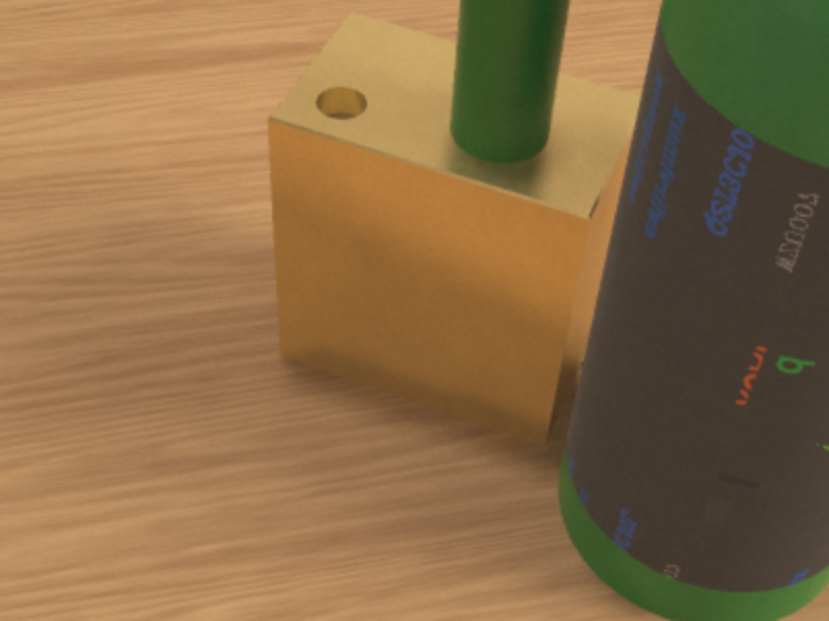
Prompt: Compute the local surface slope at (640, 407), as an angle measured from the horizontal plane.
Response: 90°

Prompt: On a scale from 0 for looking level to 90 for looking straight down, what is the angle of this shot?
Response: 47°

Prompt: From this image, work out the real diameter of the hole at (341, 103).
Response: 0.01m

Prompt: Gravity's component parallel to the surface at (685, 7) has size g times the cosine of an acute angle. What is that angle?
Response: 0°

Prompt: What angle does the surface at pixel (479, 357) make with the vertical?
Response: 0°

